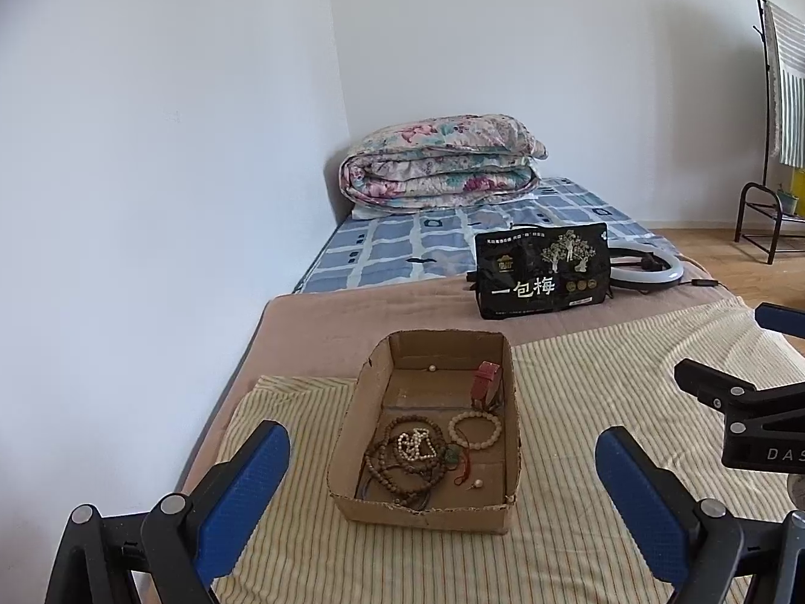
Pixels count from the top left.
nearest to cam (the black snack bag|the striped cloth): striped cloth
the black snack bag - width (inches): 6.0
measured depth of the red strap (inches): 16.2
